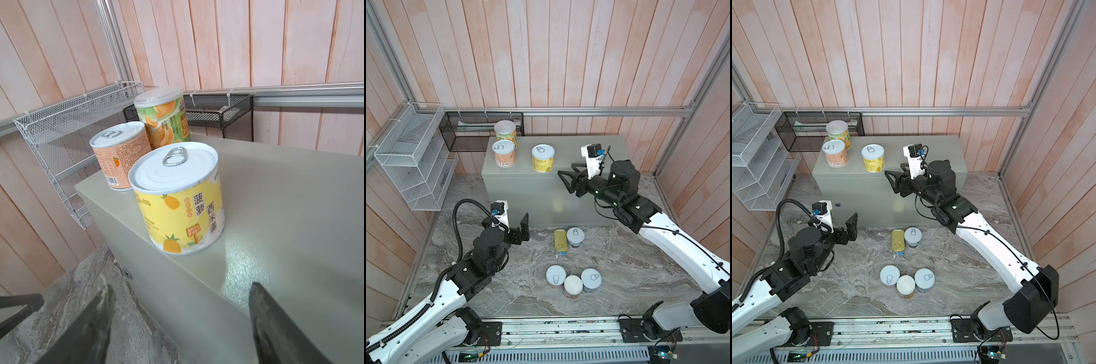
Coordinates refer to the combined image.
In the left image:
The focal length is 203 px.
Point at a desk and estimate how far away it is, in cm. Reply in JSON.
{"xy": [344, 221], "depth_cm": 16.0}
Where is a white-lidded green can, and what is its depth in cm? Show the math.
Location: (164, 120)
Edges: (142, 121), (185, 111)
Size in the image = √((185 - 142)² + (121 - 111)²) = 44 px
Actual size ≈ 6.4 cm
Distance = focal length · actual size / size in the image = 203 · 6.4 / 44 = 29.5 cm
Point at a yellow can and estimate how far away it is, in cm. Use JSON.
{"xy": [179, 201], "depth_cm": 14.2}
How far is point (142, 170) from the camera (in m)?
0.17
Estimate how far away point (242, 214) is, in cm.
19.2
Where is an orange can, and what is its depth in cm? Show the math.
Location: (120, 157)
Edges: (100, 166), (149, 144)
Size in the image = √((149 - 100)² + (166 - 144)²) = 54 px
Actual size ≈ 6.8 cm
Distance = focal length · actual size / size in the image = 203 · 6.8 / 54 = 25.6 cm
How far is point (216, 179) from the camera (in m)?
0.15
